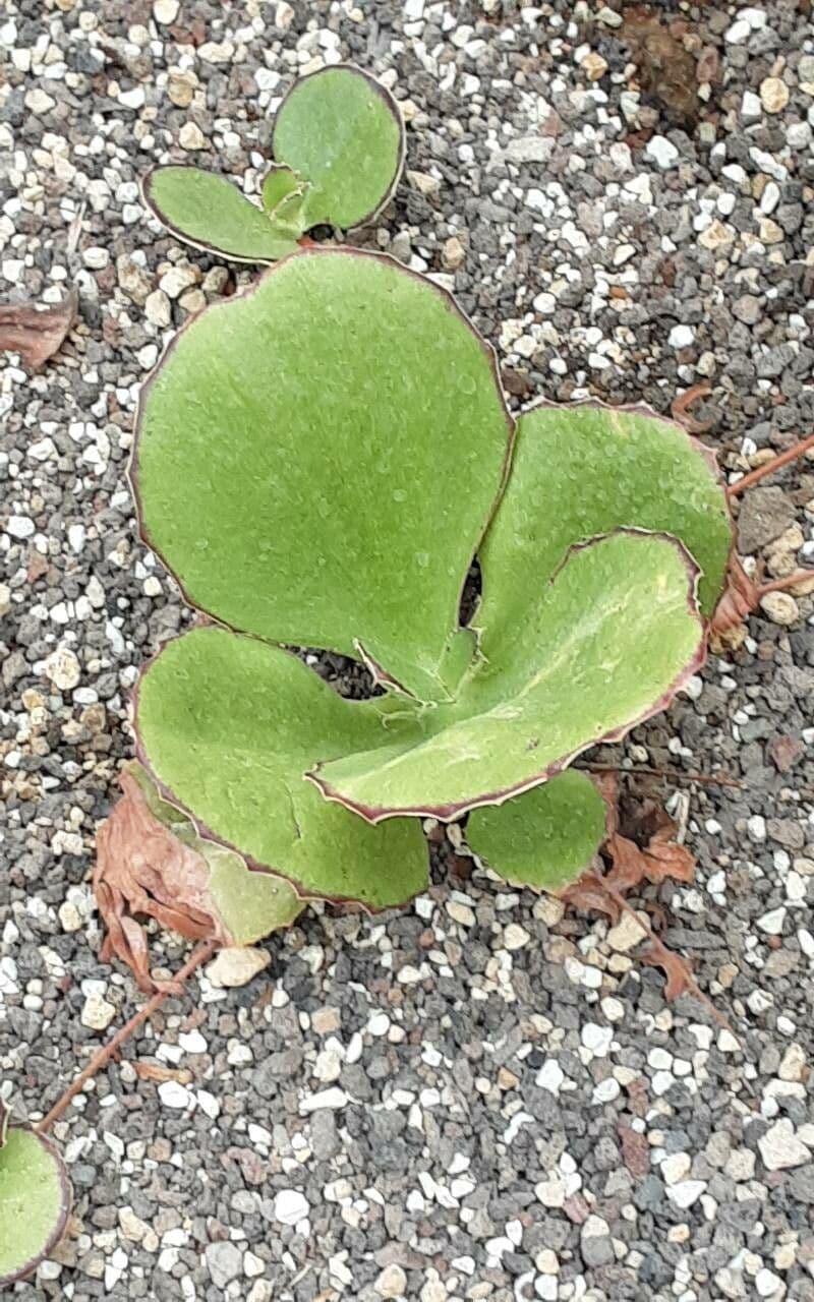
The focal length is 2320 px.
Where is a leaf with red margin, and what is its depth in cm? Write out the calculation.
Location: (539, 687)
Opposite edges: (363, 815), (696, 573)
Span in the image = √((696 − 363)² + (815 − 573)²) = 412 px
Real span ≈ 7.6 cm
Distance = focal length × real span ÷ span in the image = 2320 × 7.6 ÷ 412 = 42.8 cm
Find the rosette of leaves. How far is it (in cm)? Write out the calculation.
Location: (371, 570)
Opposite edges: (278, 268), (538, 887)
Span in the image = √((538 − 278)² + (887 − 268)²) = 671 px
Real span ≈ 13.7 cm
Distance = focal length × real span ÷ span in the image = 2320 × 13.7 ÷ 671 = 47.4 cm
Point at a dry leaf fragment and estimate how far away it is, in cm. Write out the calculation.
Location: (150, 884)
Opposite edges: (121, 775), (153, 989)
Span in the image = √((153 − 121)² + (989 − 775)²) = 216 px
Real span ≈ 4.7 cm
Distance = focal length × real span ÷ span in the image = 2320 × 4.7 ÷ 216 = 50.5 cm
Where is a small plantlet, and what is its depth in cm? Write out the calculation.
Location: (300, 179)
Opposite edges: (177, 236), (399, 114)
Span in the image = √((399 − 177)² + (236 − 114)²) = 253 px
Real span ≈ 5.8 cm
Distance = focal length × real span ÷ span in the image = 2320 × 5.8 ÷ 253 = 53.2 cm
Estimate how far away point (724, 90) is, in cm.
54.9
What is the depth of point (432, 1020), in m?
0.503
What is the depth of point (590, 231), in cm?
54.6
